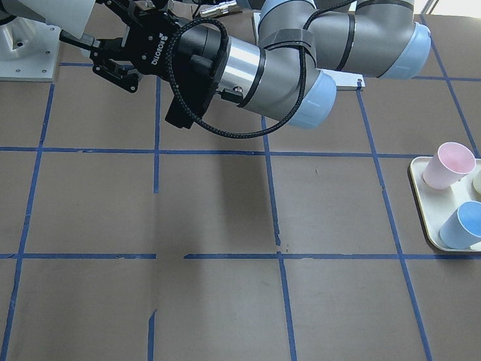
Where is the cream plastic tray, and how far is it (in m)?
(457, 218), 0.844 m
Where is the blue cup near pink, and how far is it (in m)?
(472, 221), 0.876 m
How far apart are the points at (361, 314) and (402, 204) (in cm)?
26.4
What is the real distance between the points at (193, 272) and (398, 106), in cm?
63.7
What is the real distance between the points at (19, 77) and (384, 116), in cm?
85.2
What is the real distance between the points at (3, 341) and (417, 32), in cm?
78.6
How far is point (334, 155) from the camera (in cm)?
98.8
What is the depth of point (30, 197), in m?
0.903
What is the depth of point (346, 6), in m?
0.975
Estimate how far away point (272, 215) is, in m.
0.908
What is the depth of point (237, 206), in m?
0.911
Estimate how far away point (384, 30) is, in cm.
58.1
